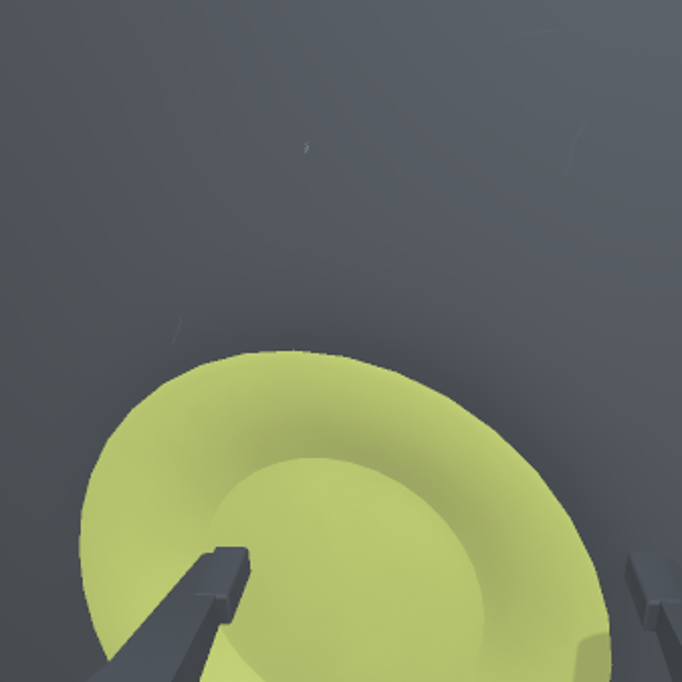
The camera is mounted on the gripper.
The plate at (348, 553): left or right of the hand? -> left
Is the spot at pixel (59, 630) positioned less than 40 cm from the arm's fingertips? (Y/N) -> Y
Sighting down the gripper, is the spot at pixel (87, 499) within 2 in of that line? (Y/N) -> N
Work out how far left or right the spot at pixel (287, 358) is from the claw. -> left 3.8 cm
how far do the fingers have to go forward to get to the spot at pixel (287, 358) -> approx. 4.5 cm
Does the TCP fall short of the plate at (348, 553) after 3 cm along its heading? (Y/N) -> Y
